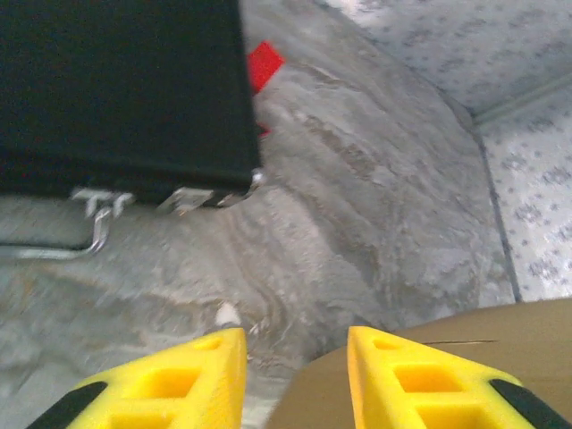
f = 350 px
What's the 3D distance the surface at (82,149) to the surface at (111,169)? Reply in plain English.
They're about 0.7 inches apart.
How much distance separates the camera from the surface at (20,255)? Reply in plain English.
It's 7.8 inches away.
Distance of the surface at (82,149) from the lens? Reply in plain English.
Looks like 7.2 inches.
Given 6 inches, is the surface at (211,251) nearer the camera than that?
No
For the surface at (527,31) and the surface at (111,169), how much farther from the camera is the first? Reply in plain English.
My estimate is 15.8 inches.
